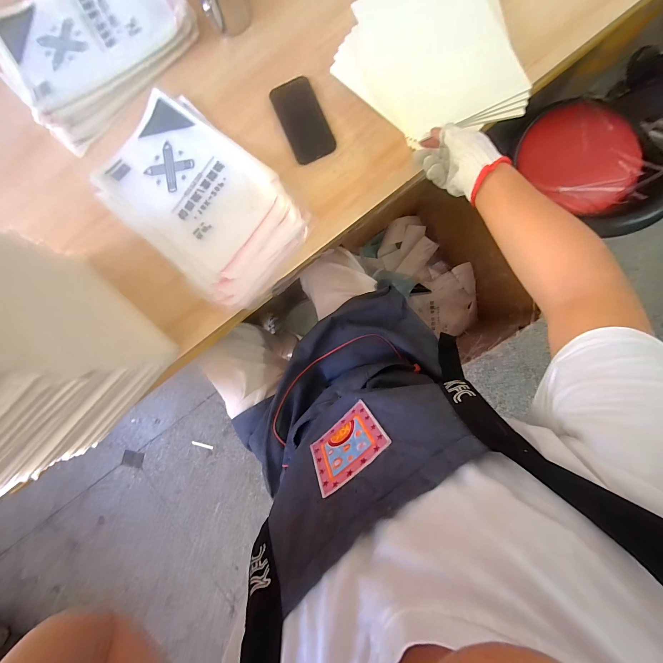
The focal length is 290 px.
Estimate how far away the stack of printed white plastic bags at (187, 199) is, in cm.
50.8
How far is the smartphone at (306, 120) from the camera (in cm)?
50.4
